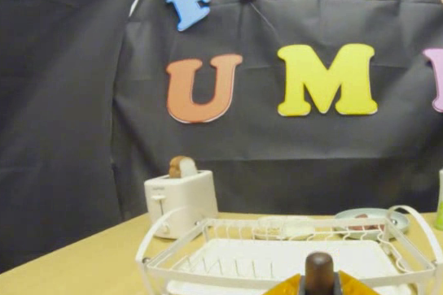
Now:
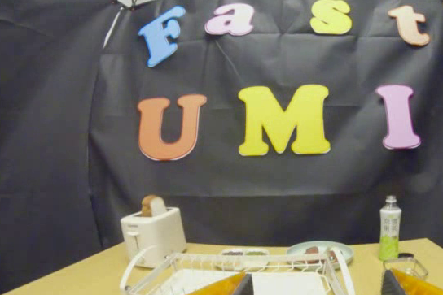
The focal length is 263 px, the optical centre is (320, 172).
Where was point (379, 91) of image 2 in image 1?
[426, 53]
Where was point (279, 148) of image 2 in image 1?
[322, 108]
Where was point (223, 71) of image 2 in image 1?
[260, 31]
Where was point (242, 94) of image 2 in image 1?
[281, 52]
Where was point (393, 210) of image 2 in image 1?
out of view
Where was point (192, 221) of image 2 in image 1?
[226, 188]
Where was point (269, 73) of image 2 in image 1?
[310, 33]
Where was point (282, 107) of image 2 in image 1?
[326, 66]
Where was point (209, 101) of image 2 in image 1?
[245, 61]
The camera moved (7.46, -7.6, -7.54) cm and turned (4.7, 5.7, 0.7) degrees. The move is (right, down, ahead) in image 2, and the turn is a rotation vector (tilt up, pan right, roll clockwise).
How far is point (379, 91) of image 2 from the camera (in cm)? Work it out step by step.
Same point in image 1: (426, 53)
Lens distortion: too large to triangulate
Depth ≈ 101.3 cm
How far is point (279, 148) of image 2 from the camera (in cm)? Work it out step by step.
Same point in image 1: (322, 108)
Lens distortion: too large to triangulate
Depth ≈ 98.1 cm
